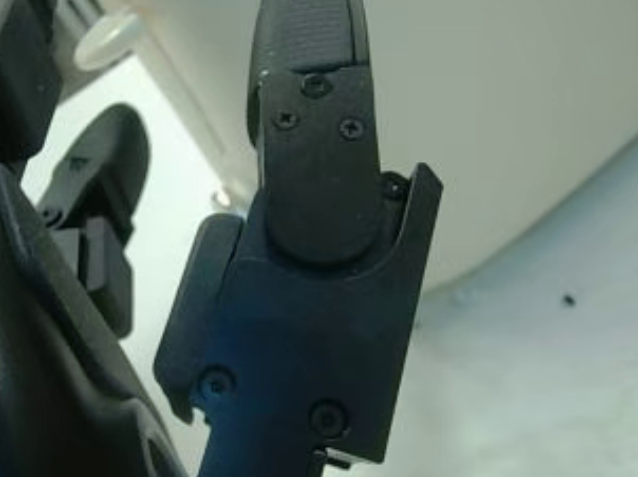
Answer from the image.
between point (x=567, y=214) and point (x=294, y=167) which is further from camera point (x=567, y=214)
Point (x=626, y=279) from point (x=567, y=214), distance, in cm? 3.5
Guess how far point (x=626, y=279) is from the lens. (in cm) 19.4
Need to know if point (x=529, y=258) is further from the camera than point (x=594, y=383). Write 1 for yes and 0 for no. 1
